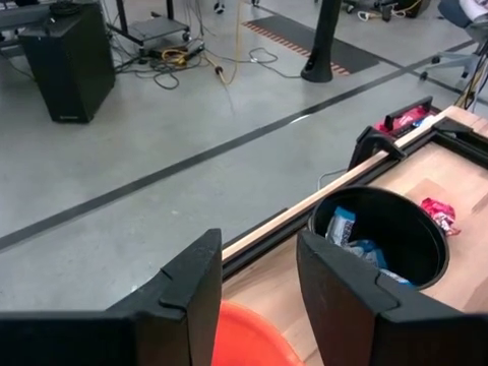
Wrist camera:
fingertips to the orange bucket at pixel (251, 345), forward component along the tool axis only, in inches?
About 4.7 inches along the axis.

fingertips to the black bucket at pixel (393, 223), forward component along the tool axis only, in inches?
About 11.2 inches along the axis.

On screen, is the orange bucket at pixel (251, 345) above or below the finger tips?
In the shot, the orange bucket at pixel (251, 345) is below the finger tips.

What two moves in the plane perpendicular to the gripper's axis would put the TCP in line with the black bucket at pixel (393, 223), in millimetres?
It's 199 millimetres right and 133 millimetres down.

